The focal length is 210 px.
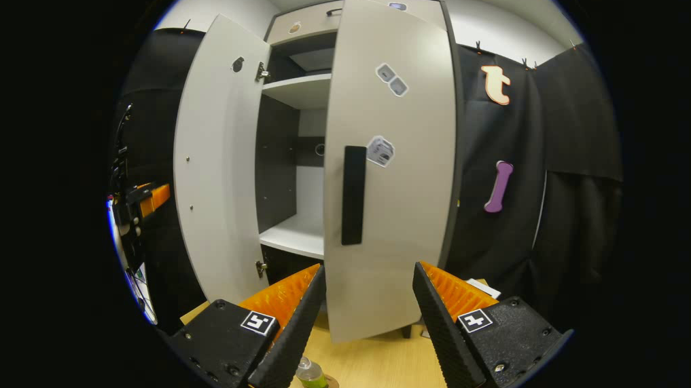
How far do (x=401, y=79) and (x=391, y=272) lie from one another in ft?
1.292

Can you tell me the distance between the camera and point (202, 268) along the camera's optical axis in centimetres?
34.3

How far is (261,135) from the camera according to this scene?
0.514 meters

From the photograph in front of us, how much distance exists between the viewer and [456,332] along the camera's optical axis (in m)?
0.058

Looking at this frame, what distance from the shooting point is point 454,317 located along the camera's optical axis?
7.0cm

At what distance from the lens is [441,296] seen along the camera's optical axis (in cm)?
9.4

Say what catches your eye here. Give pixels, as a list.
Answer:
- wooden tabletop (376, 377)
- black vertical handle (354, 195)
- round brown coaster (332, 386)

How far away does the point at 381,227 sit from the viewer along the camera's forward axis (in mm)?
328

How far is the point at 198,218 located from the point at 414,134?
1.528 ft

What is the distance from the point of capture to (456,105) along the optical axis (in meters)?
0.328

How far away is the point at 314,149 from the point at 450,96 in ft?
1.638

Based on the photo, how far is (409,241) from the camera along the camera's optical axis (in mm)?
354

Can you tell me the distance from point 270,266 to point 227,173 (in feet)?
1.161

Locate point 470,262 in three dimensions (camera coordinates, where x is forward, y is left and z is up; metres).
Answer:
(0.907, -0.676, -0.431)

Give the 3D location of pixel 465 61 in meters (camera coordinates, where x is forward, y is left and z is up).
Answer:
(0.696, -0.610, 0.819)

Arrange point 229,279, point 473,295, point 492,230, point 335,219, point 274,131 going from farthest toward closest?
point 492,230
point 274,131
point 229,279
point 335,219
point 473,295

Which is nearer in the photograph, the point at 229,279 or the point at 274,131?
the point at 229,279

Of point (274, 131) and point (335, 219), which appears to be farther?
point (274, 131)
